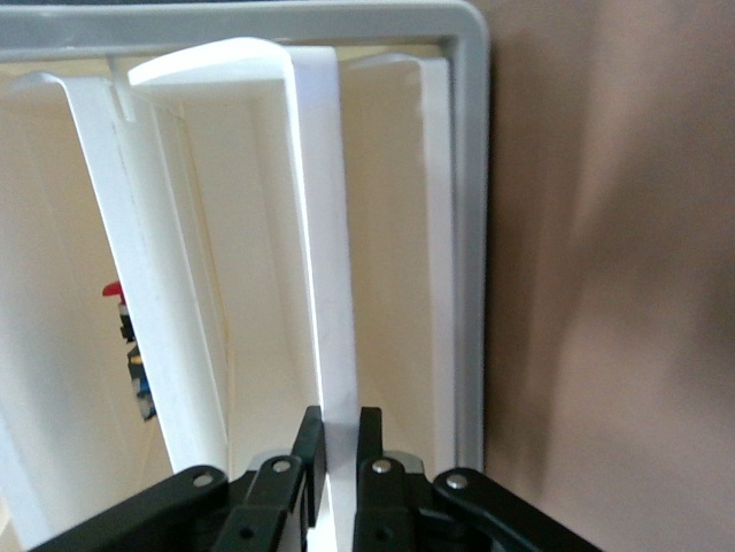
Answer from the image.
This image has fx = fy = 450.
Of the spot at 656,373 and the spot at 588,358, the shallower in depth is the spot at 656,373.
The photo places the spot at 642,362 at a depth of 13.9 cm.
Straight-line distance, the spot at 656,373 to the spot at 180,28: 19.0 cm.
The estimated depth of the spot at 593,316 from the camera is 15.7 cm.
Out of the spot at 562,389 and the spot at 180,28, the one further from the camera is the spot at 562,389.
